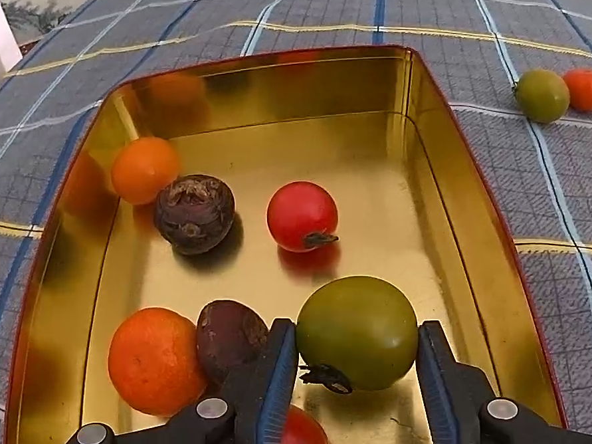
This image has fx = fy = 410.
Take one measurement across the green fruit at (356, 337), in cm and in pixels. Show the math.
True span ≈ 3.3 cm
Endpoints: (351, 277), (362, 390)
Span in pixels = √((362 - 351)² + (390 - 277)²) = 114 px
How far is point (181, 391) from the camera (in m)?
0.123
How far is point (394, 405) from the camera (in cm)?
14.4
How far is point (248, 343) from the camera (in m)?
0.129
